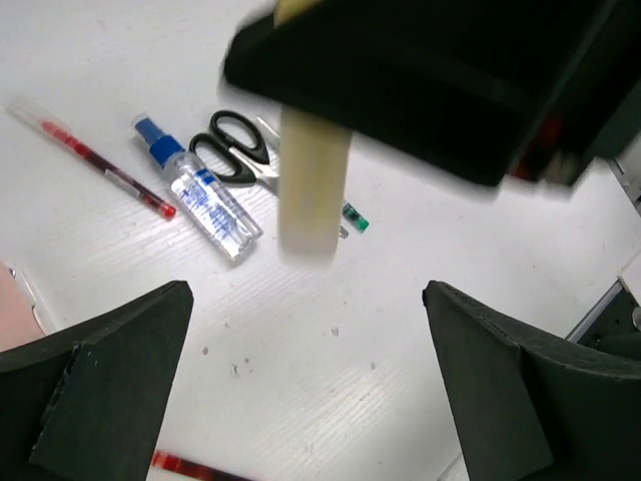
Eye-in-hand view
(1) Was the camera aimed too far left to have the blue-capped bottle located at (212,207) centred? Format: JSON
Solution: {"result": "no"}
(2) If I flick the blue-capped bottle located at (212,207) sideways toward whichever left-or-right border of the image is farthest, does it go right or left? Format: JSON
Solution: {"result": "right"}
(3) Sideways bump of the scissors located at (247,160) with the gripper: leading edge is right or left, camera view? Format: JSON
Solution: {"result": "left"}
